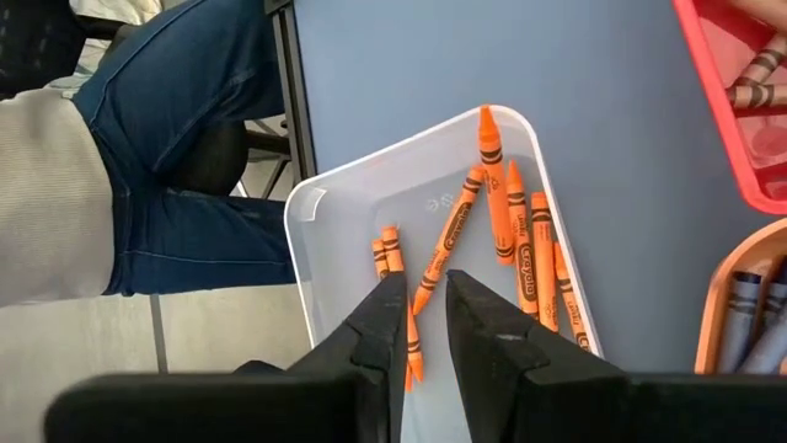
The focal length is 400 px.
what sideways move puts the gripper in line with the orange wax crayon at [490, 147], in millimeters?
right by 28 mm
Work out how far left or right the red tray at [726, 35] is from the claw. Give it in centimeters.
right by 12.8 cm
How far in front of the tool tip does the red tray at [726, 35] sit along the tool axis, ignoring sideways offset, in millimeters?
86 mm
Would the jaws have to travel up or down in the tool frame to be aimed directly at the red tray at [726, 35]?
up
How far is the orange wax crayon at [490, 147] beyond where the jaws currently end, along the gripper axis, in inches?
2.4 in
